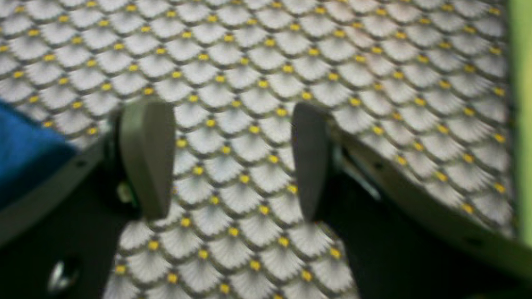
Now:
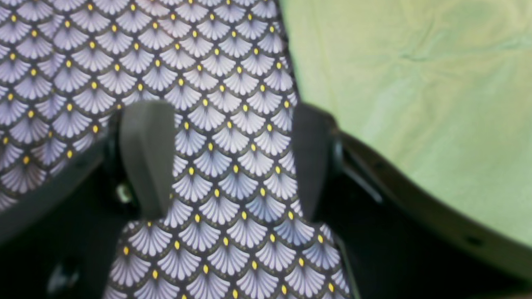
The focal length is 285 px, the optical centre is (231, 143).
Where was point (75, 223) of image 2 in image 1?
on the gripper
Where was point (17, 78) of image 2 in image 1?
[206, 82]
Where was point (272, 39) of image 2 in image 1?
[491, 102]
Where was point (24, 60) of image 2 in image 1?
[215, 64]
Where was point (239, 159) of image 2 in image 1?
hidden
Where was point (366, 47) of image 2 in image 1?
out of view
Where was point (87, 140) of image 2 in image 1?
[263, 167]
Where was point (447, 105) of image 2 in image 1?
out of view
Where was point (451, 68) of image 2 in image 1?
out of view
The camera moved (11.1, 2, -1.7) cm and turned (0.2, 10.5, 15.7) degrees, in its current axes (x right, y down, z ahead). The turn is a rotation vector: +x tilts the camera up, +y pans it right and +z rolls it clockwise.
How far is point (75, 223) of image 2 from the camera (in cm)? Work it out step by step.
Same point in image 1: it moves with the camera, so can't triangulate
Depth ≈ 7.0 cm
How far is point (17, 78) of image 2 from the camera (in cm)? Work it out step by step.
Same point in image 1: (206, 82)
Lens distortion: small
Corrected for the turn = (206, 82) rotated by (-0.2, -10.5, -15.7) degrees = (136, 97)
Disparity in x = 136 - 17 = 119 px
Pixels from centre = 136 - 231 = -95 px
Depth = (focal length · move right - pixels from centre · move ahead) / disparity = (285 · 11.1 - (-95) · (-1.7)) / 119 = (3163.5 - 161.5) / 119 = 3002 / 119 = 25.2 cm
